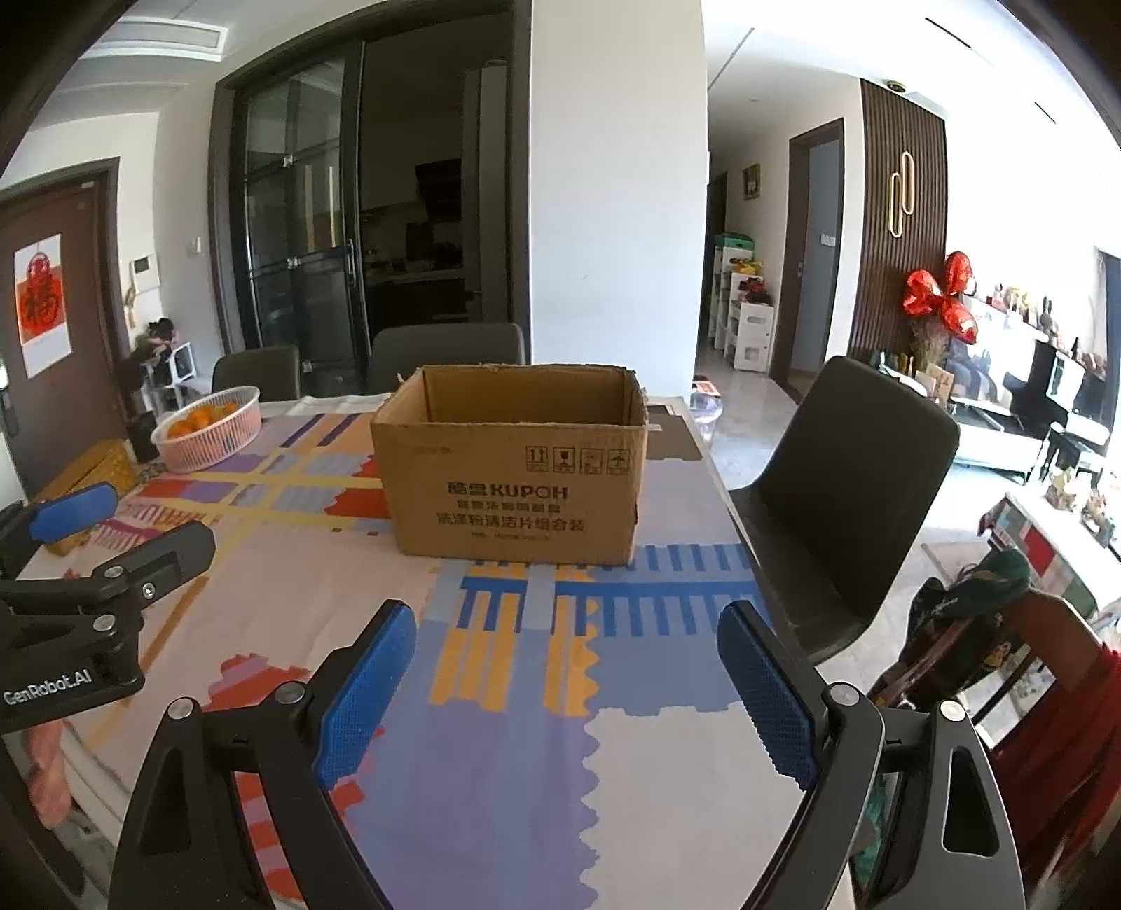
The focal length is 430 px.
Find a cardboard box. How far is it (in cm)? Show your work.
Pixel: (496, 463)
Edges: (376, 459), (643, 466)
Apparent size = sqrt((643 - 376)**2 + (466 - 459)**2) = 267 px
Actual size ~ 22.7 cm
Depth = focal length * actual size / apparent size = 430 * 22.7 / 267 = 36.6 cm
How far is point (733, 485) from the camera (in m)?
1.92
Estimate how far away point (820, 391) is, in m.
0.74
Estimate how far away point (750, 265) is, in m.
3.33
